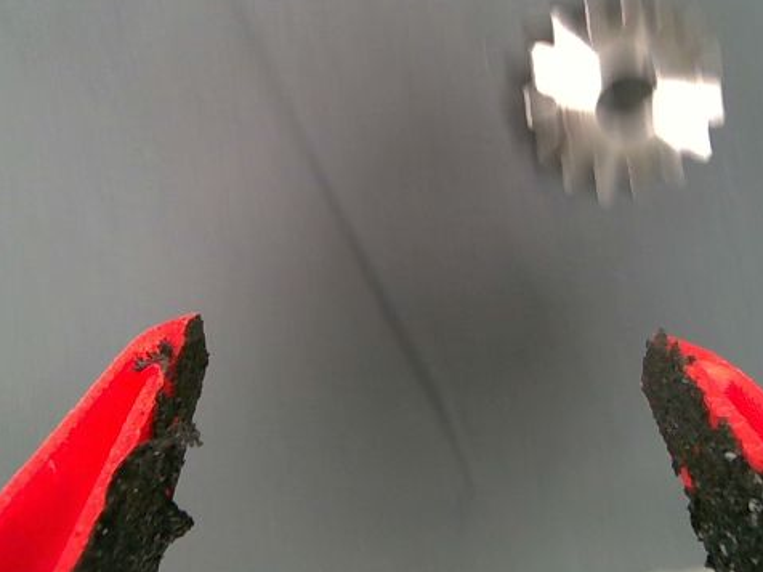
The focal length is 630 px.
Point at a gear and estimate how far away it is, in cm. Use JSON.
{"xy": [622, 92], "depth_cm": 18.6}
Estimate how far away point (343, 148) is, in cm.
19.0
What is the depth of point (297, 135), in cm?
18.9
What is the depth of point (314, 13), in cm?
18.0
